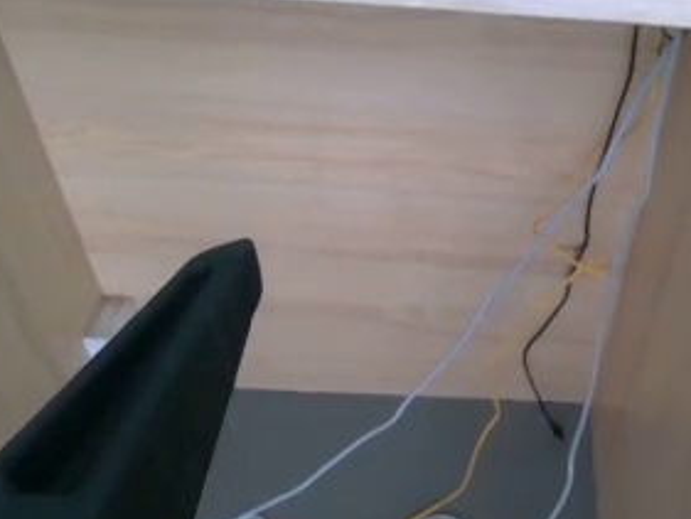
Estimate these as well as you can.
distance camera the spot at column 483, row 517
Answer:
122.1 cm.
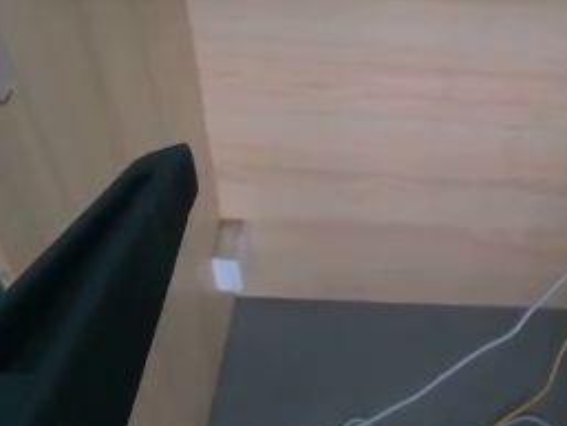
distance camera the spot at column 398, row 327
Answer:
131.3 cm.
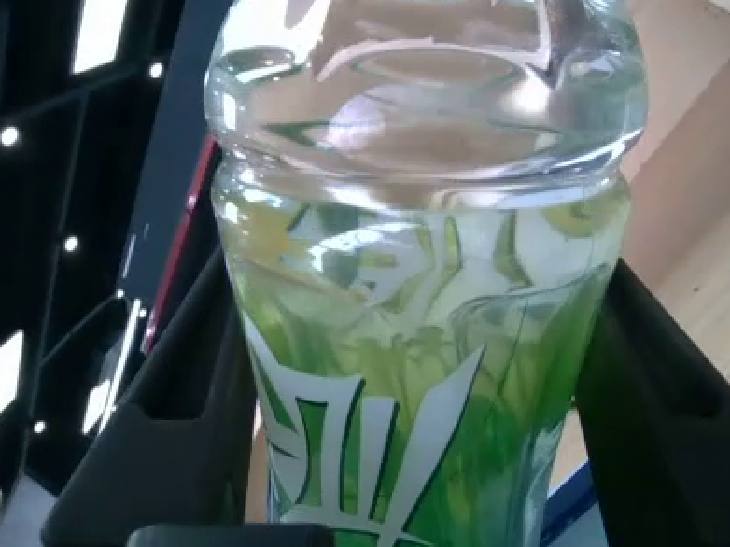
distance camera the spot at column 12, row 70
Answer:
292.2 cm.
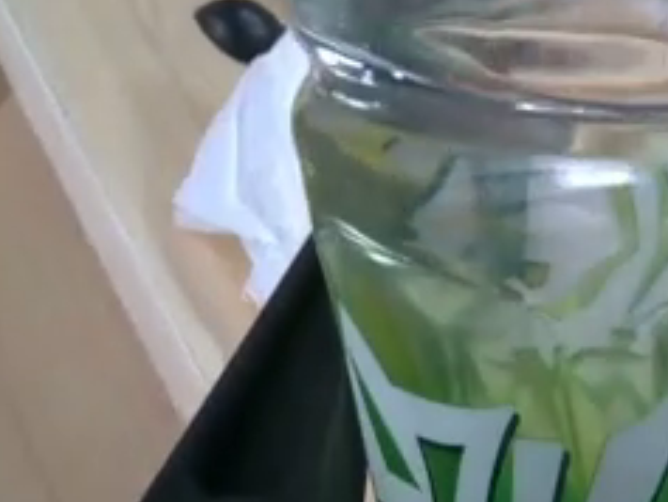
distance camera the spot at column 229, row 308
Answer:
47.5 cm.
